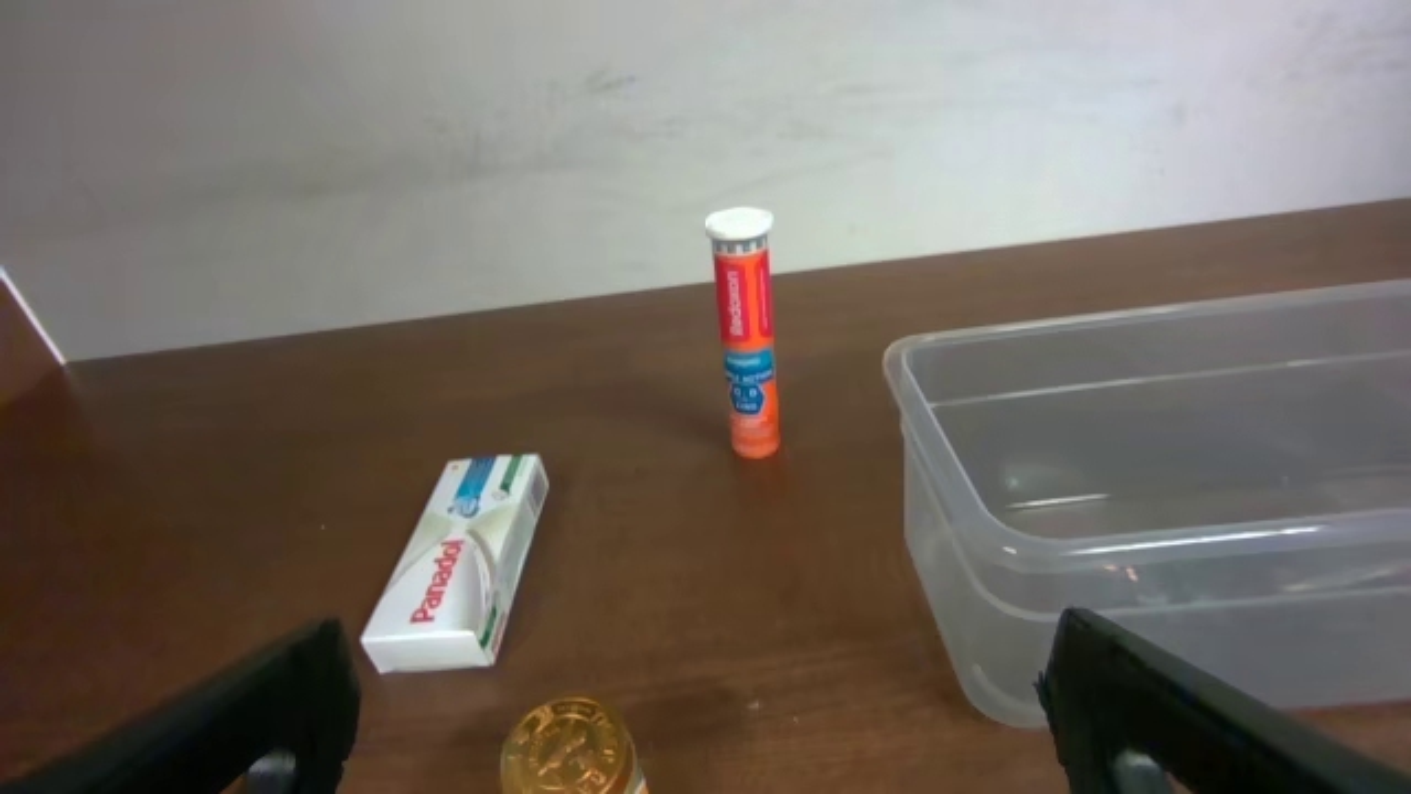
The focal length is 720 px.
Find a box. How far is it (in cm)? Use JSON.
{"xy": [437, 620], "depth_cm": 29.4}
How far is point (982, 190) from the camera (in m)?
0.60
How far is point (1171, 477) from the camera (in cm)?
34.9
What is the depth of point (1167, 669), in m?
0.07
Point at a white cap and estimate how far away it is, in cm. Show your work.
Location: (737, 223)
Endpoints: (706, 224), (770, 224)
Span in the image = 770 - 706 = 64 px
True span ≈ 3.0 cm
Distance from the camera = focal length * true span / span in the image = 720 * 3.0 / 64 = 33.8 cm
